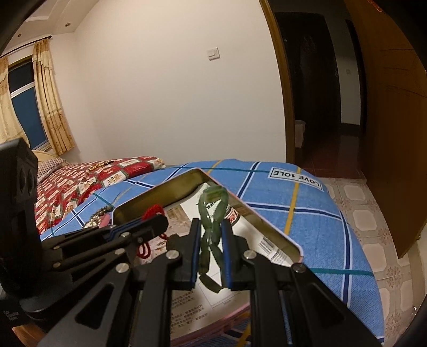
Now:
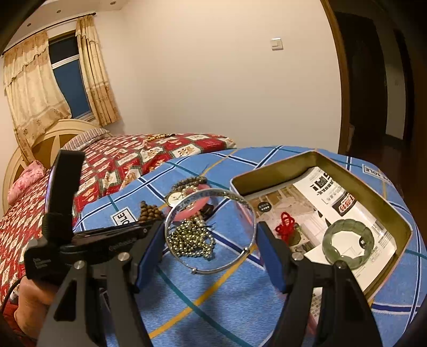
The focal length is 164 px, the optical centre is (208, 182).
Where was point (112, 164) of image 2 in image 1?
[58, 198]
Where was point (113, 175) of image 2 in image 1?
[58, 208]
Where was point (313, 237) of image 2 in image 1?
hidden
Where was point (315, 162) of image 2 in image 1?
[201, 179]
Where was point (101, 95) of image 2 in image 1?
[55, 123]
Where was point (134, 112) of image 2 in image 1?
[88, 137]
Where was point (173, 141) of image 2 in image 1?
[106, 170]
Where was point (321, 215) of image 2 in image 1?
hidden
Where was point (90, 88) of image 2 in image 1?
[45, 116]
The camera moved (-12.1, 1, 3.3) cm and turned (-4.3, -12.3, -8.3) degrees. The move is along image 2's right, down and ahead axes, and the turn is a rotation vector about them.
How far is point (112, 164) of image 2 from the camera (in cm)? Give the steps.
Same point in image 1: (58, 198)
Lens distortion: too large to triangulate
Depth ≈ 46.8 cm
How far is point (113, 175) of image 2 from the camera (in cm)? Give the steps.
Same point in image 1: (58, 208)
Lens distortion: too large to triangulate
Depth ≈ 40.8 cm
